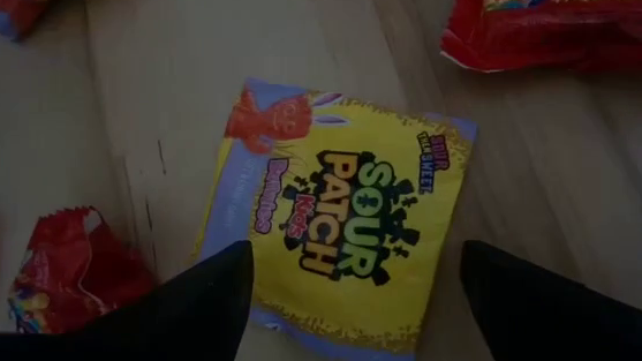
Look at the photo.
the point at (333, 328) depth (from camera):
11 centimeters
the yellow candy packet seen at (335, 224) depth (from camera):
11 centimeters
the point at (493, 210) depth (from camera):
11 centimeters
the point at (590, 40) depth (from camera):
10 centimeters
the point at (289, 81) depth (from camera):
13 centimeters
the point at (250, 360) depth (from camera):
12 centimeters
